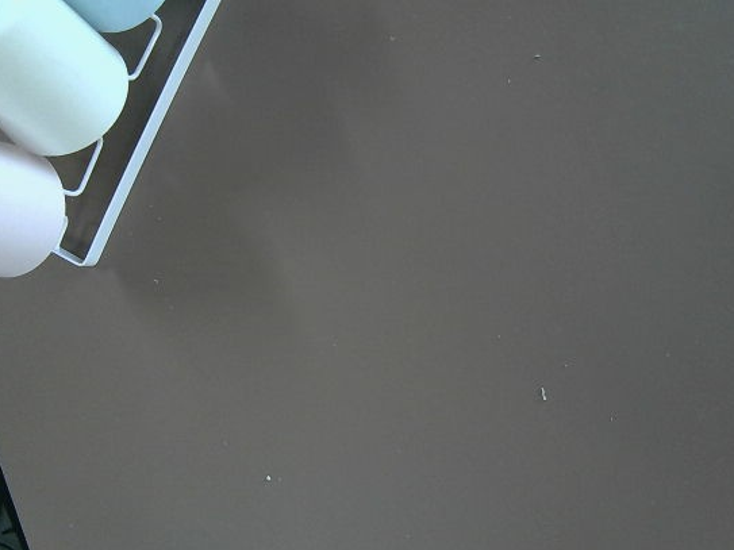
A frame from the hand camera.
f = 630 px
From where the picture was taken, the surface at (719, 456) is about fifteen inches away.
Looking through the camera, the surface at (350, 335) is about sixteen inches away.
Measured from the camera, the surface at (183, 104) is seventeen inches away.
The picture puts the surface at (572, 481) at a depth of fifteen inches.
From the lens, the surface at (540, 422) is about fifteen inches away.
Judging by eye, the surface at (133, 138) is seventeen inches from the camera.
